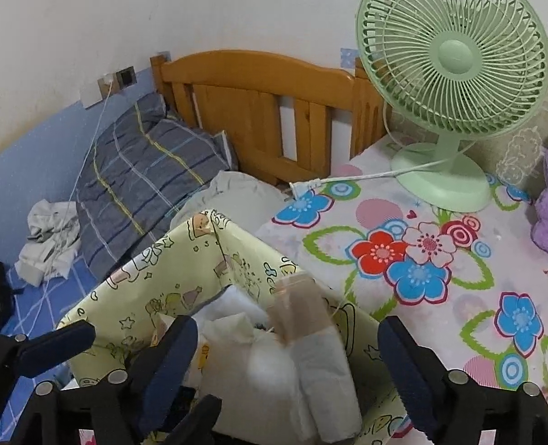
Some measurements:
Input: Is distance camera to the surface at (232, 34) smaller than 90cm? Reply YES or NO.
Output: YES
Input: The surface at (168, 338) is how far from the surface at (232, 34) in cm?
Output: 81.3cm
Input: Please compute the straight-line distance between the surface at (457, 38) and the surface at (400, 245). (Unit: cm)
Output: 23.8cm
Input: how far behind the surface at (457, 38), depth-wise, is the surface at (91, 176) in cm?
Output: 62.9cm
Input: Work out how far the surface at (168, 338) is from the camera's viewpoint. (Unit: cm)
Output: 9.2cm
